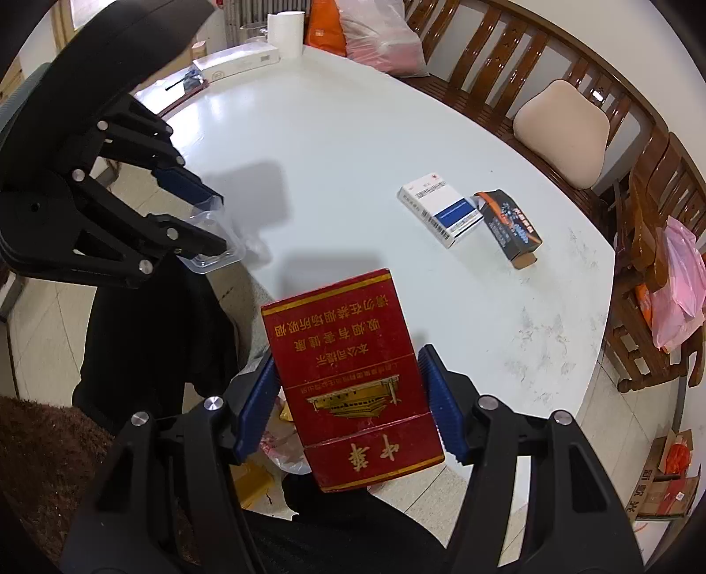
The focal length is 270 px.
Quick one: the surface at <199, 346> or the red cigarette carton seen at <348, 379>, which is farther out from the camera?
the surface at <199, 346>

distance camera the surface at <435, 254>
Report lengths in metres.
0.278 metres

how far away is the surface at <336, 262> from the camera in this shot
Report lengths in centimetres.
26.2 centimetres

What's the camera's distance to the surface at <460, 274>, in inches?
10.7 inches

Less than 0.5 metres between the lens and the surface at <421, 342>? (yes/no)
yes

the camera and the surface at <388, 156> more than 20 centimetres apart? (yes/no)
yes

